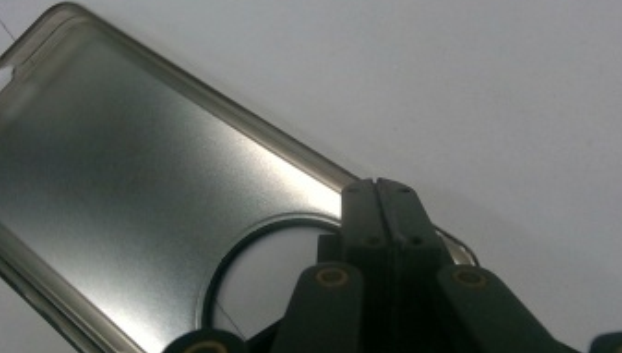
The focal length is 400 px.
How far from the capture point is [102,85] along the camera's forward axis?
0.470ft

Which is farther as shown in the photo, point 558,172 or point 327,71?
point 327,71

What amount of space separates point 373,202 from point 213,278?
0.056 metres

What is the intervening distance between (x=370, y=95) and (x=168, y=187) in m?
0.070

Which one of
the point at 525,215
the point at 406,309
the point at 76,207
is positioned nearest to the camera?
the point at 406,309

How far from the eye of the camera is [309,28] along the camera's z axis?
139 millimetres

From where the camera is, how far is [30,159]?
0.454 ft

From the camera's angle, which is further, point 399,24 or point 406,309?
point 399,24

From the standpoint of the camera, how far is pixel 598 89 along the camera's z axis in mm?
118

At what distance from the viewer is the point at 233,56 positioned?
140mm

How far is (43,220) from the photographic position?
0.432 feet

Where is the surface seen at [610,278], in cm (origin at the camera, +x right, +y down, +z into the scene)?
(8.2, 2.8, 10.2)

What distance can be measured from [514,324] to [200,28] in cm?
13.5

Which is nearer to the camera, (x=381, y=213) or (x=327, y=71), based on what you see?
(x=381, y=213)

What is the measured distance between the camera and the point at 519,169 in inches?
4.52

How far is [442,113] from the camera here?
123 mm

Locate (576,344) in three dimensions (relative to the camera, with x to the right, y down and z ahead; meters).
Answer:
(0.070, 0.044, 0.099)

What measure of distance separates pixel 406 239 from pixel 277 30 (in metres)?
0.096

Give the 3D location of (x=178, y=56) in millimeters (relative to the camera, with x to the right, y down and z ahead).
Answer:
(-45, -41, 143)

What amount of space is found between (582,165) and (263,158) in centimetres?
9.6

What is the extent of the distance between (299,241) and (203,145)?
45 millimetres

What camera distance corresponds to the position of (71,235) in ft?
0.422

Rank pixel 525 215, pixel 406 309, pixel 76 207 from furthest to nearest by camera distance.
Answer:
pixel 76 207 → pixel 525 215 → pixel 406 309
